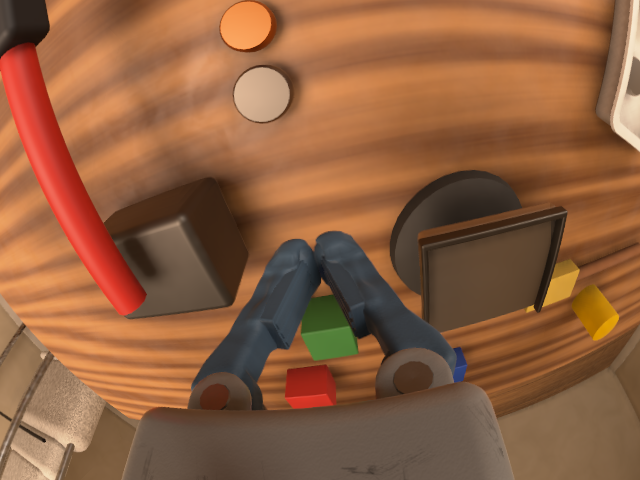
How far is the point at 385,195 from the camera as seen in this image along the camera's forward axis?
0.249m

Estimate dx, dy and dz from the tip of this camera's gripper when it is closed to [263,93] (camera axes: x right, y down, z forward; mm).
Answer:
(-39, -109, 63)

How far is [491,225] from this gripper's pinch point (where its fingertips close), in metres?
0.130

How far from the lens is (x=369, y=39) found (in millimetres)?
178

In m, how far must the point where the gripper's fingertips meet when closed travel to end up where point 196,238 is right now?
0.106

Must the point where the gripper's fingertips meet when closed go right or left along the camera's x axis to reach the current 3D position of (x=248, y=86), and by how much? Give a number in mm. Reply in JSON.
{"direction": "left", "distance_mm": 49}

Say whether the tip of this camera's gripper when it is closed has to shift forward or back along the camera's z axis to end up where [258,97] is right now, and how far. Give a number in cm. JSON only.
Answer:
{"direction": "forward", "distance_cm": 6.5}

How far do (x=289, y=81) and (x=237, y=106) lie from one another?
0.041 meters

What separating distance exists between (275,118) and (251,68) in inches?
1.62

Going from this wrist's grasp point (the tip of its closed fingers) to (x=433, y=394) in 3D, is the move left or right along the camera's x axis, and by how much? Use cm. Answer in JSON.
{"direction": "right", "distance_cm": 2.0}

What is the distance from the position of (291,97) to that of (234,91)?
1.62 inches

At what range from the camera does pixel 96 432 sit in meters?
1.967

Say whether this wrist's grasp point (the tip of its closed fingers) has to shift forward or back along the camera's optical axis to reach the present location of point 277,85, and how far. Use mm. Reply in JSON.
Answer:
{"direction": "forward", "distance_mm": 60}

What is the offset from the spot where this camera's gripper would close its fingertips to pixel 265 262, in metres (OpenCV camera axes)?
(-0.053, 0.016, 0.167)

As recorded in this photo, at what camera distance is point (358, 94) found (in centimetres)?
20.2

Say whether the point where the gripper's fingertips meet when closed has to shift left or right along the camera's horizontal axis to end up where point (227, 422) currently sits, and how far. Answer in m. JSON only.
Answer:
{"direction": "left", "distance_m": 0.016}

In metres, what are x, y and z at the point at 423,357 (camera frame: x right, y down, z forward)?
(0.024, 0.028, 0.063)

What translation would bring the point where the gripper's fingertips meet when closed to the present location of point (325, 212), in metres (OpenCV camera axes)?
(0.006, -0.031, 0.135)

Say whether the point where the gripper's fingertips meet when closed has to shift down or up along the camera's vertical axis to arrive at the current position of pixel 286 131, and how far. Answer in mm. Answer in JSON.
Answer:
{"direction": "up", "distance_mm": 91}

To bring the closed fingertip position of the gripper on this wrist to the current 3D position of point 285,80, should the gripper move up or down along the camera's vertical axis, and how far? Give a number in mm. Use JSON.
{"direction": "up", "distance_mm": 116}
